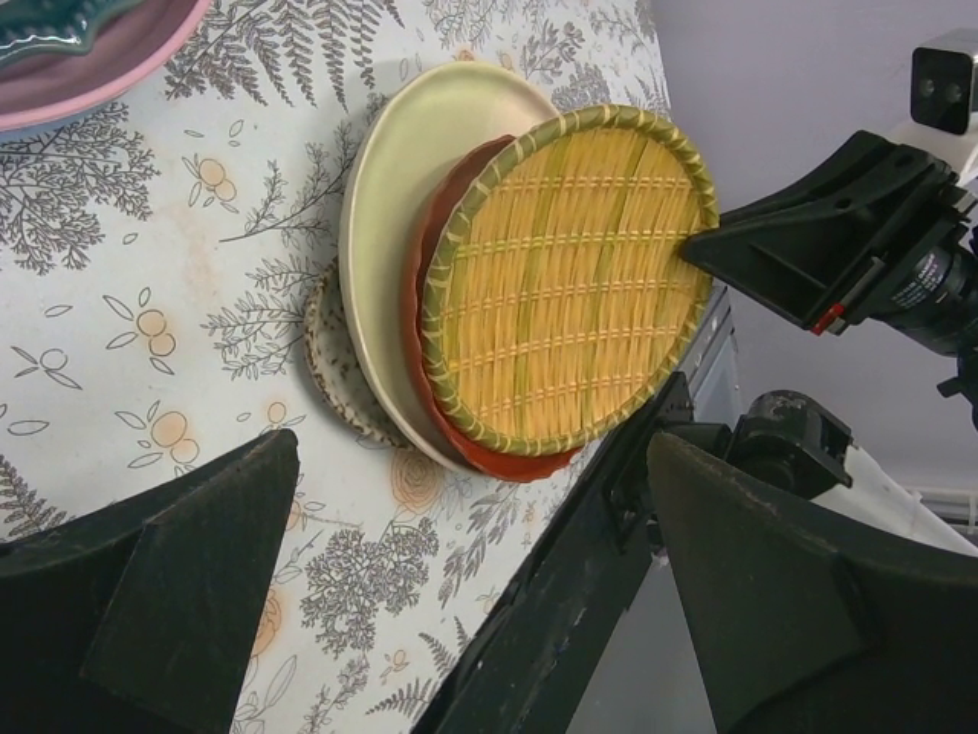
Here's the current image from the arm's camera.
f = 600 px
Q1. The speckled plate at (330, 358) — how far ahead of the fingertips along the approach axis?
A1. roughly 0.085 metres

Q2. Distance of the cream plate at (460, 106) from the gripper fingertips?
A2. roughly 0.205 metres

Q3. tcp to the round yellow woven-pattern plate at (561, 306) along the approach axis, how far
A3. roughly 0.146 metres

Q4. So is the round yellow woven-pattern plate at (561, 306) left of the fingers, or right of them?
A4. right

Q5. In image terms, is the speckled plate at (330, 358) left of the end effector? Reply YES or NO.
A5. YES

